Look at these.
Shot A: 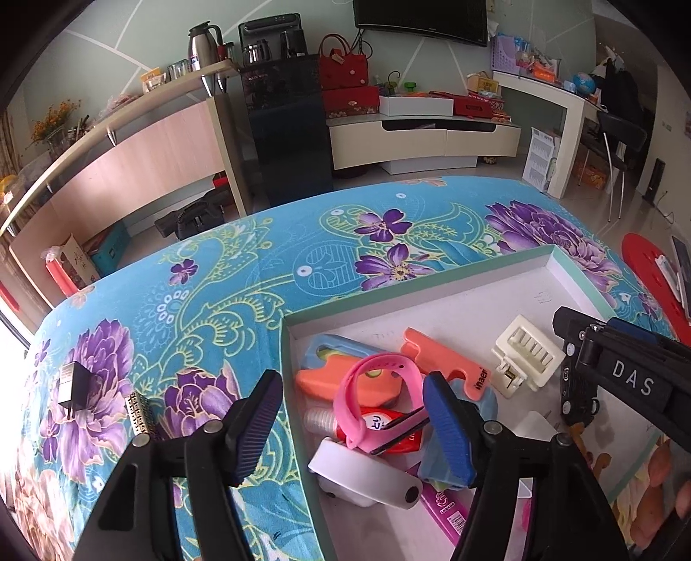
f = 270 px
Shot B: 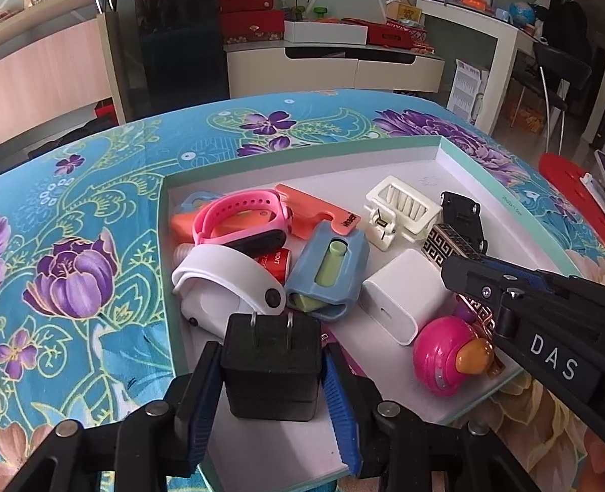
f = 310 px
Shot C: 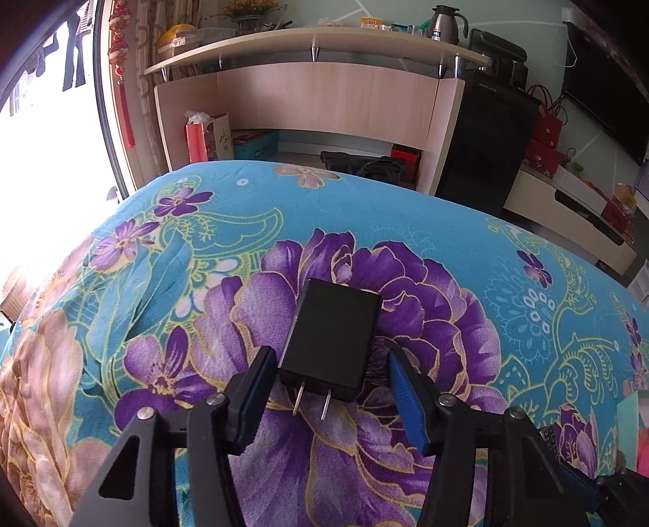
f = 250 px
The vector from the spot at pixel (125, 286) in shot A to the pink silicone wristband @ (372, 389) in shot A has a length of 36.4 centimeters.
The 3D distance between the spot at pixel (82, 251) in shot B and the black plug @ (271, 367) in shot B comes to 20.1 centimeters.
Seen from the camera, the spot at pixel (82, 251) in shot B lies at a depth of 20.6 centimeters.
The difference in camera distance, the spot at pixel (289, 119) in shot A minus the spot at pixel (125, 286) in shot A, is 62.4 centimeters.
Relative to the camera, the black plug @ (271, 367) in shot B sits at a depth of 10.4 centimeters.
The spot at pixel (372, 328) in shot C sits 11.4 centimeters from the camera.
